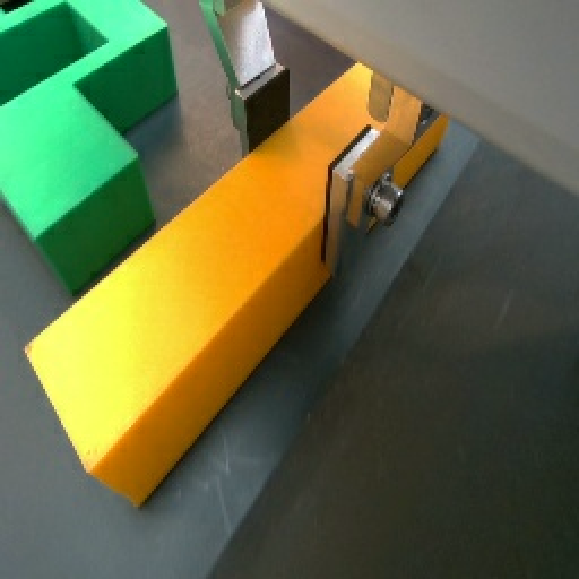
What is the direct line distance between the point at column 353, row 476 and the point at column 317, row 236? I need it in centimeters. Estimated: 5.9 centimeters.
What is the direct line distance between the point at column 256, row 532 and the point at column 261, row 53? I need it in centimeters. Estimated: 12.0 centimeters.
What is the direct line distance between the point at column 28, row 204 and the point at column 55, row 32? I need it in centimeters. Estimated: 10.5 centimeters.
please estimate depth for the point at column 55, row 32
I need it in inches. It's roughly 7.5 inches from the lens.
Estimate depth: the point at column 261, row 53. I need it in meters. Approximately 0.128 meters.
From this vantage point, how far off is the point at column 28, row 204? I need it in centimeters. Its depth is about 12.9 centimeters.
